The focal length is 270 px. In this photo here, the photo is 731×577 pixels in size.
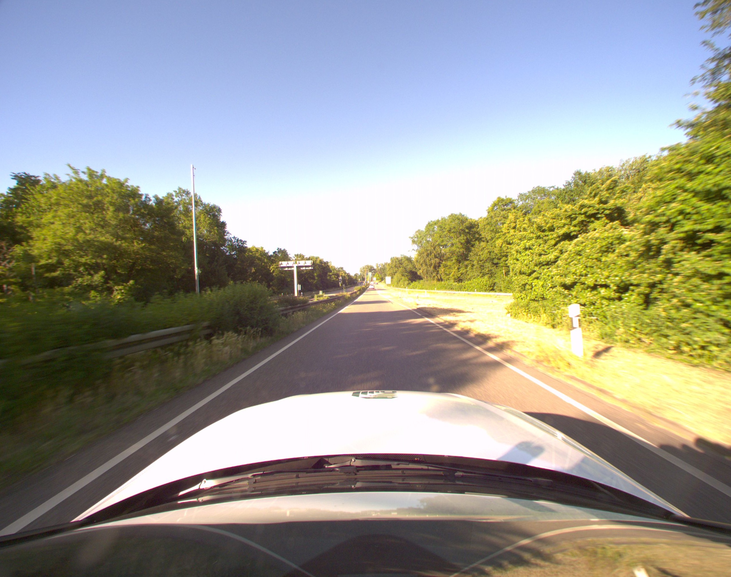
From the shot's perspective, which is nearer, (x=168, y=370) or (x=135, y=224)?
(x=168, y=370)

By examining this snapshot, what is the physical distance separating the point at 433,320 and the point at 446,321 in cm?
102

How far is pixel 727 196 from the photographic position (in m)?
4.98

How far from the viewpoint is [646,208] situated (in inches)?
244

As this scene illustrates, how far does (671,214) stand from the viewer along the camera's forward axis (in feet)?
19.3

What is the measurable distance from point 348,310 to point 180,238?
1262cm

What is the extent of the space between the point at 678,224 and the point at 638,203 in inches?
40.9

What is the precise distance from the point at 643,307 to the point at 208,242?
63.8 metres

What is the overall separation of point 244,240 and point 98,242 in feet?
227

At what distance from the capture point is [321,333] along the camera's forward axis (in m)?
9.48

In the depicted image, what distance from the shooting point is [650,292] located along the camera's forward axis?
809 centimetres

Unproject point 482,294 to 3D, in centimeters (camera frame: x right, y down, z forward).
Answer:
(1936, 129, 4743)

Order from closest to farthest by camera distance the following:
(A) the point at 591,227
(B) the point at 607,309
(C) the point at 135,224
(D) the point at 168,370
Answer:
(D) the point at 168,370, (B) the point at 607,309, (A) the point at 591,227, (C) the point at 135,224

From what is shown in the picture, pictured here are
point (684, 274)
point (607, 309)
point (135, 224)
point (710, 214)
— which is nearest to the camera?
point (710, 214)

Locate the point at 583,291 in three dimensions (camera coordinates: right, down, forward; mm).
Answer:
(8314, 192, 10658)

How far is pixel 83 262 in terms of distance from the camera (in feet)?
51.7

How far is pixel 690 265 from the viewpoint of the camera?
5.18 m

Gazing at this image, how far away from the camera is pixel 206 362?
5.53 m

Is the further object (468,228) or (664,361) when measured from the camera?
(468,228)

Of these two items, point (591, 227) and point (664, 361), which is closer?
point (664, 361)

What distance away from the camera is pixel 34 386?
317cm

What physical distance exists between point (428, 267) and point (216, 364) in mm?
71905

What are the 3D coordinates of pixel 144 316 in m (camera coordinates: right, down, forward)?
(-3.92, 0.51, 4.74)
